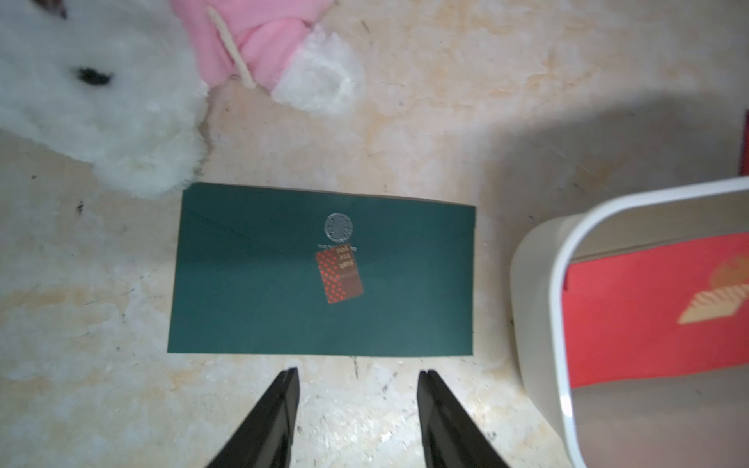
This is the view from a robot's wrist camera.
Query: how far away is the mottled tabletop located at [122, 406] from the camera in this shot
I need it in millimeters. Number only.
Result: 172
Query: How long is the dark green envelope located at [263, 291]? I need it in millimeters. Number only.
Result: 221
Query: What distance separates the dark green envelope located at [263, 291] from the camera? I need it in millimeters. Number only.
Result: 188
